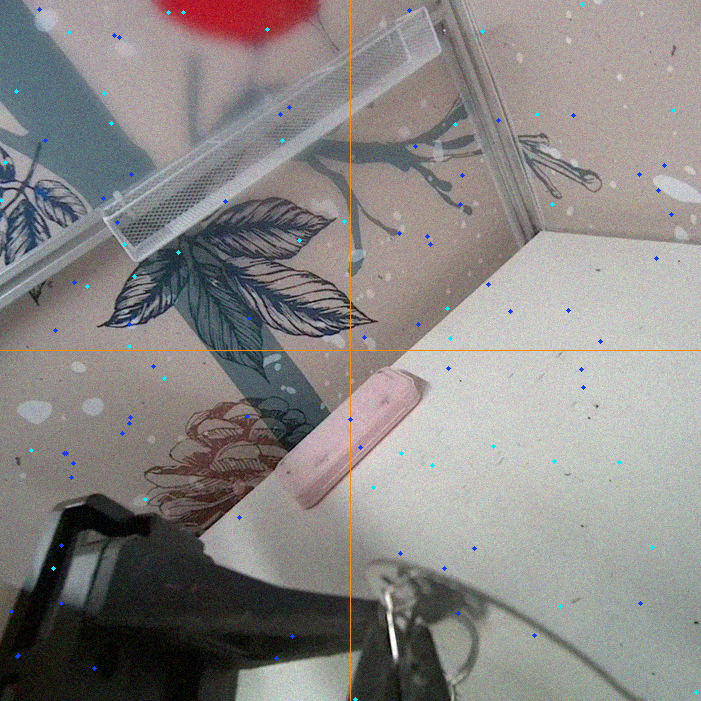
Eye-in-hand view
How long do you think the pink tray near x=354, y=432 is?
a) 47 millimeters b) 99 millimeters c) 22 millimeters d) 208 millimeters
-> d
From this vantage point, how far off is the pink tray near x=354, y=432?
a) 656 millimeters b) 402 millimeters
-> a
